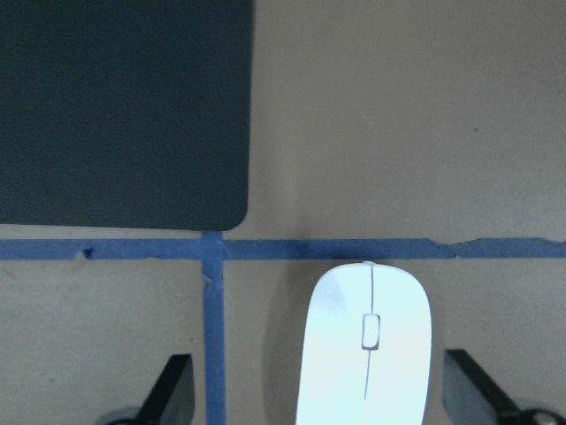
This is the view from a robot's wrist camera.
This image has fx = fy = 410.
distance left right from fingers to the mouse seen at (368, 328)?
Just about 0.025 m to the right.
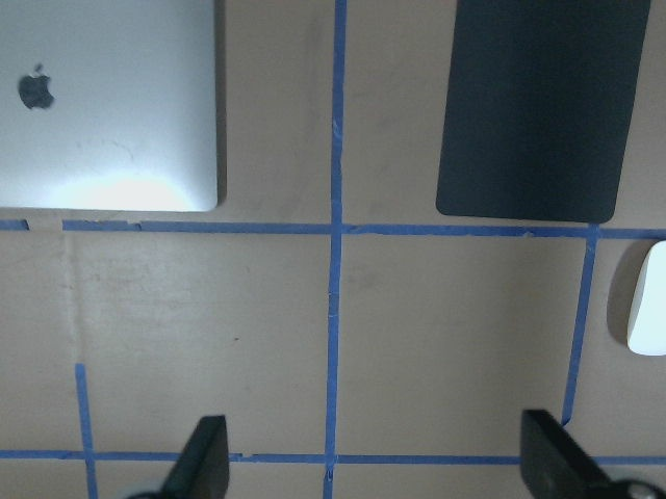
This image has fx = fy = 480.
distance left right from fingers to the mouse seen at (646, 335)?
Just about 0.286 m to the right.
